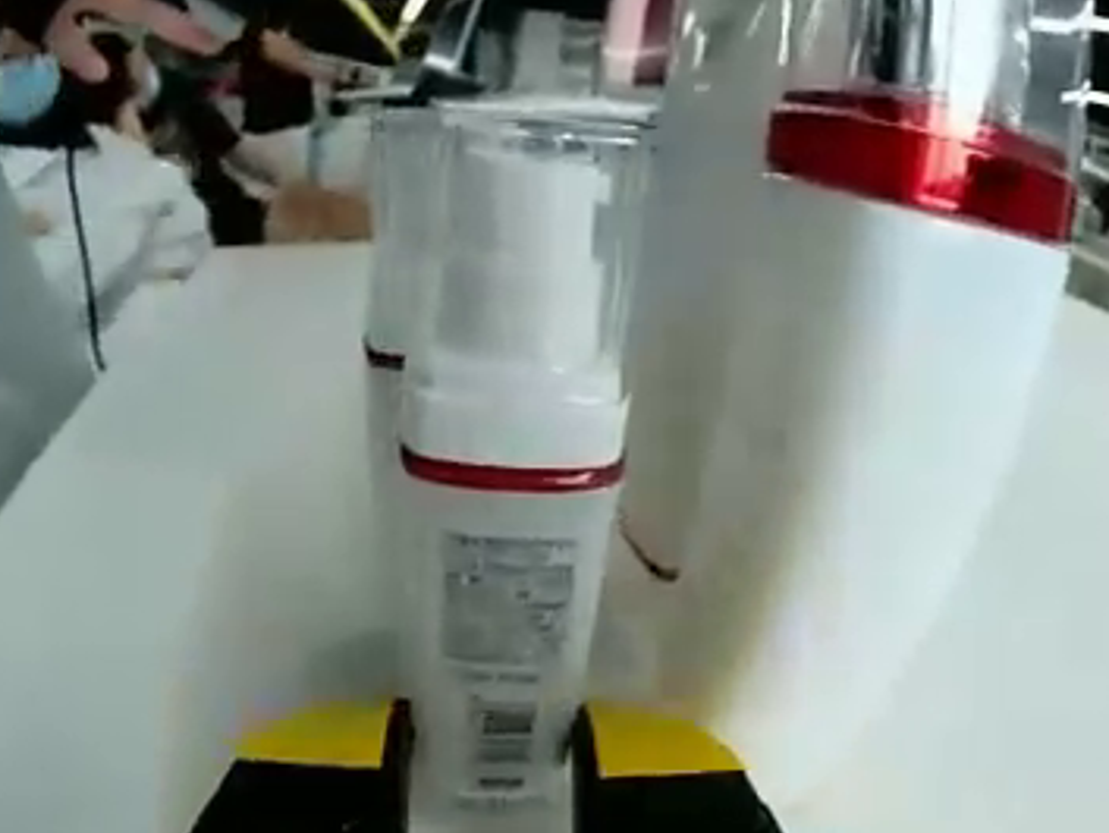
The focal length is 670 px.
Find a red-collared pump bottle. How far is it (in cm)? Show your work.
Location: (513, 407)
Endpoints: (404, 444), (619, 464)
Size in pixels = sqrt((619 - 404)^2 + (464 - 444)^2) = 216 px
Physical size ≈ 2.6 cm
Distance = focal length * physical size / size in pixels = 670 * 2.6 / 216 = 8.1 cm
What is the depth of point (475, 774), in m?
0.094
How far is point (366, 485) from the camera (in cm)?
21.9
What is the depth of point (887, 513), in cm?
7.1
